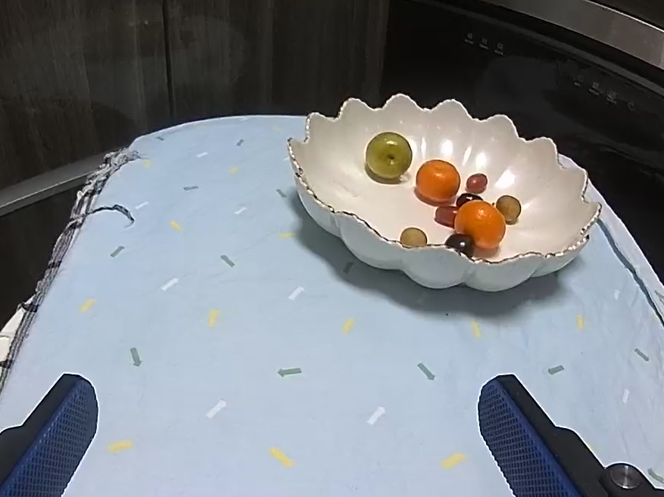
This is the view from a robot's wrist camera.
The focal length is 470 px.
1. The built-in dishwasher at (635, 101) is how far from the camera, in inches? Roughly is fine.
18in
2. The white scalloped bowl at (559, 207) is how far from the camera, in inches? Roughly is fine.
15in
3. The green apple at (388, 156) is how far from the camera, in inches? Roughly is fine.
18in
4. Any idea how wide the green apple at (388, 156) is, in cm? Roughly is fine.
5cm
